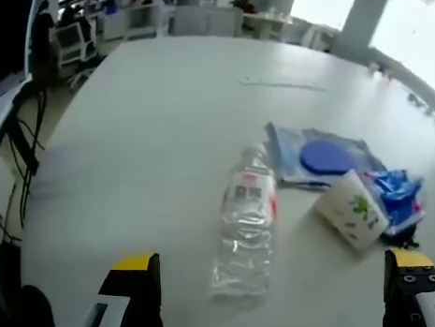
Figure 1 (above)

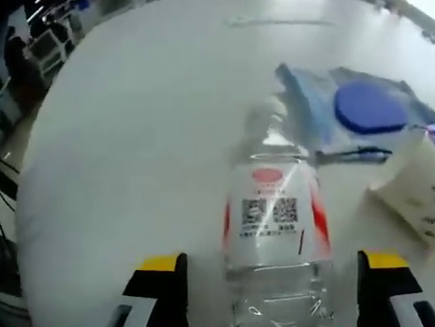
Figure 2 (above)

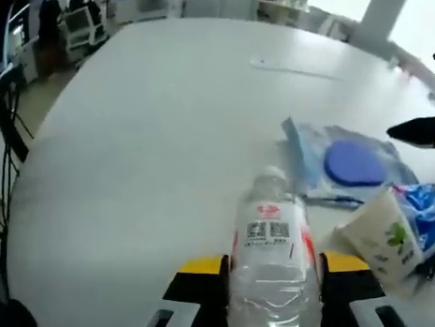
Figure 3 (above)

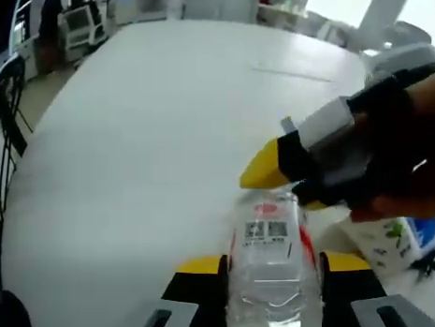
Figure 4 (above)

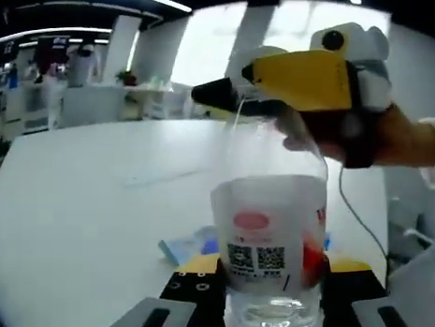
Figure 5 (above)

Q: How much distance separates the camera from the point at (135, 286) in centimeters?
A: 22.7 centimeters
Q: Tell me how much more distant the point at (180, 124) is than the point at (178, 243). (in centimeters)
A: 79.7 centimeters
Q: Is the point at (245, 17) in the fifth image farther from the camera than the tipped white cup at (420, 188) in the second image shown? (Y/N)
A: Y
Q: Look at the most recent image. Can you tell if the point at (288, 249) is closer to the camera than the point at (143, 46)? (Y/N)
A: Y
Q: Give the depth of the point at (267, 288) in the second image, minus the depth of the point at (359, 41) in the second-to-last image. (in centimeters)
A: -191.2 centimeters
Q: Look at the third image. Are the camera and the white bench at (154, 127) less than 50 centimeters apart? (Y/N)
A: Y
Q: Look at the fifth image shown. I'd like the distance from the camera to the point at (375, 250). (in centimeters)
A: 33.5 centimeters
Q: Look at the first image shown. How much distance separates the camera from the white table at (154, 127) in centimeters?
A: 32.6 centimeters
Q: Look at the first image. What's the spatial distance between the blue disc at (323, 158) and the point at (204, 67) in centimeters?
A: 41.7 centimeters
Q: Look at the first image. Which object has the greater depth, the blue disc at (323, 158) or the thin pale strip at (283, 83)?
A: the thin pale strip
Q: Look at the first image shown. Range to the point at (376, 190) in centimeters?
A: 19.5 centimeters
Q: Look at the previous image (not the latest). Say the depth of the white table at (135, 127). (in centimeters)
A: 25.2 centimeters
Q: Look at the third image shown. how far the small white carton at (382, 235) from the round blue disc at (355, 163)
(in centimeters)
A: 12.9 centimeters
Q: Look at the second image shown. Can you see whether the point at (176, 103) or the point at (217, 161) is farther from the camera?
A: the point at (176, 103)
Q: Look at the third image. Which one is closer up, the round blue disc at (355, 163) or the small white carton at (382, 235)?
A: the small white carton
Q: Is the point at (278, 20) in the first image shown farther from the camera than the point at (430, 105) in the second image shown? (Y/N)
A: Y
